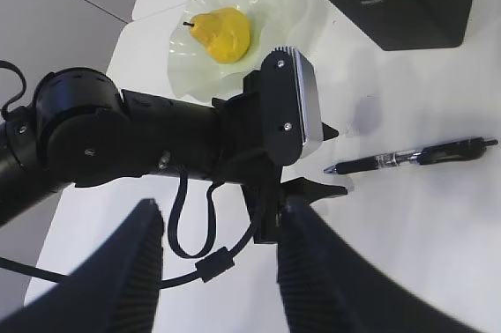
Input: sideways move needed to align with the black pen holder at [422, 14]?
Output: Right 0.164 m.
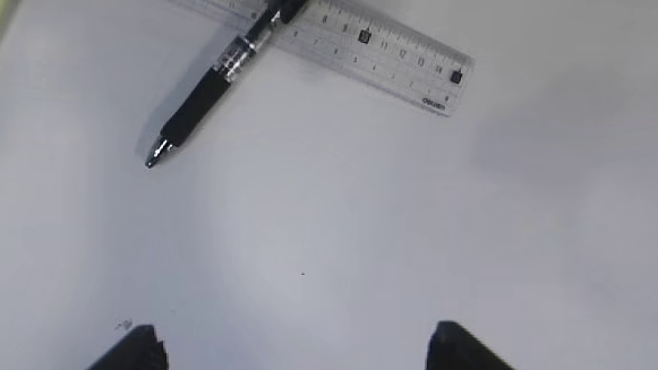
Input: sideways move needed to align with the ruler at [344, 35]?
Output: Right 0.027 m.
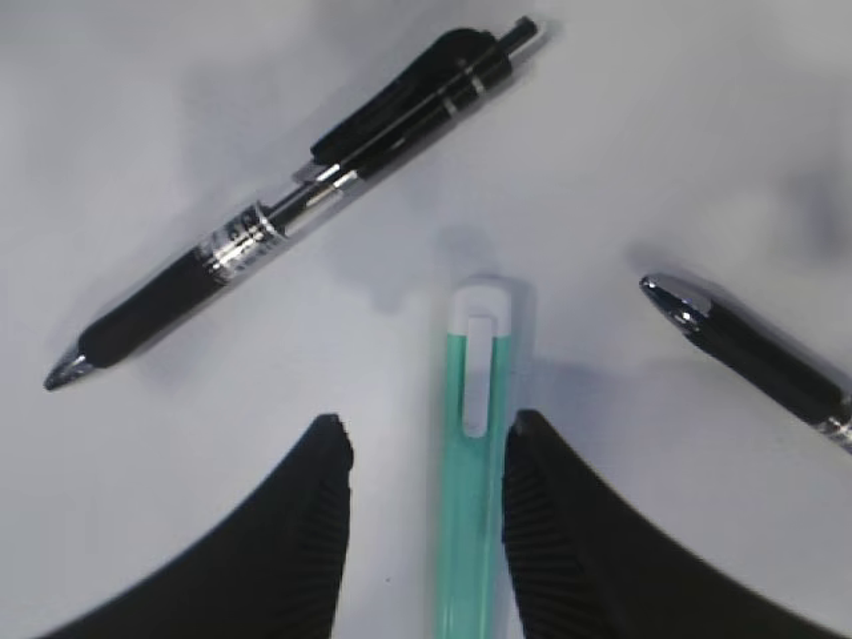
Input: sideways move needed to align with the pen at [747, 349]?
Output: Right 0.078 m.
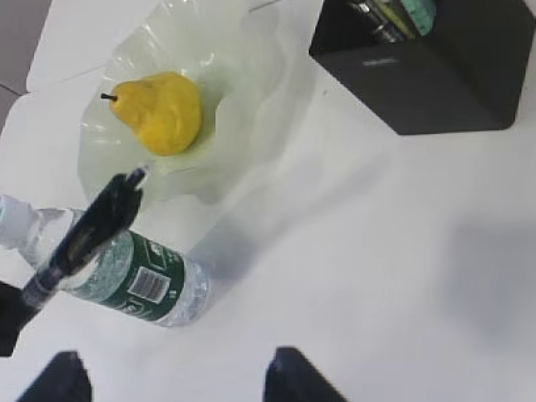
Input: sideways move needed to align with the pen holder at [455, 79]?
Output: Right 0.152 m.
